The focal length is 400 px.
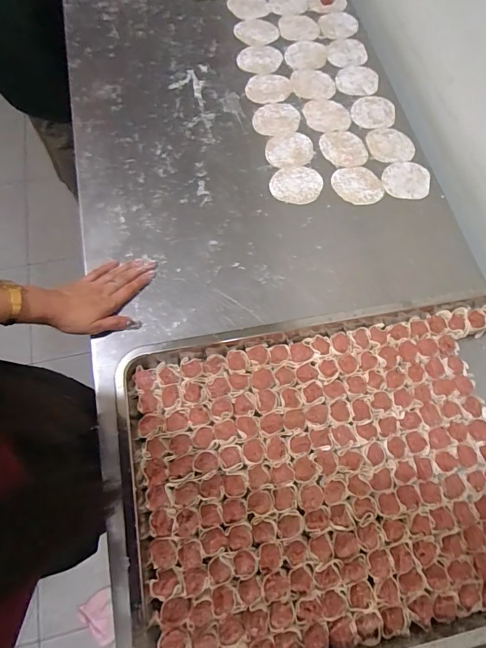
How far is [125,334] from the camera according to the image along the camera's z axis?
57.9 centimetres

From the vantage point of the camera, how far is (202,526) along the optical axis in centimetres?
45.7

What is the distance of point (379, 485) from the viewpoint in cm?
47.1

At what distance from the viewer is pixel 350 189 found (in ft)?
2.176

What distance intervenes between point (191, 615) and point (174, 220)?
0.531 m

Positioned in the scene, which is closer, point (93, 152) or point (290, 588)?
point (290, 588)

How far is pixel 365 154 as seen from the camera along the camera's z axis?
27.31 inches

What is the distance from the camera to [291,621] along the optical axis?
1.382ft

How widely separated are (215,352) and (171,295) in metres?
0.126

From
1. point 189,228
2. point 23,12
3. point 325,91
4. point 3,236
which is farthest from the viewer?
point 3,236

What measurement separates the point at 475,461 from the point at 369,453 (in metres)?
0.133

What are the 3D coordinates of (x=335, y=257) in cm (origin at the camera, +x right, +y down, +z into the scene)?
(14.7, -10.5, 62.1)

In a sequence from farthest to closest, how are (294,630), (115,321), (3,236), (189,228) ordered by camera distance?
(3,236) → (189,228) → (115,321) → (294,630)

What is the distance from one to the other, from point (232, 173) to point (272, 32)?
1.236ft

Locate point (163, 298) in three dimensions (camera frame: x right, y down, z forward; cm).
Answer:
(-11.8, -3.8, 60.2)

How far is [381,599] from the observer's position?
1.396 feet

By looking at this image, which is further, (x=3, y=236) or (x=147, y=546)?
(x=3, y=236)

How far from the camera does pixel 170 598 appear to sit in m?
0.433

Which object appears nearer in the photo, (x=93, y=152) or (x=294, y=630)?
(x=294, y=630)

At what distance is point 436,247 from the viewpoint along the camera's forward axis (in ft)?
1.960

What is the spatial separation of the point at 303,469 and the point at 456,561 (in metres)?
0.197

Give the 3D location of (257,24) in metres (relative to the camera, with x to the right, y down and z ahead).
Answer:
(0.031, -0.618, 0.822)

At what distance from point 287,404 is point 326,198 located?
14.16 inches
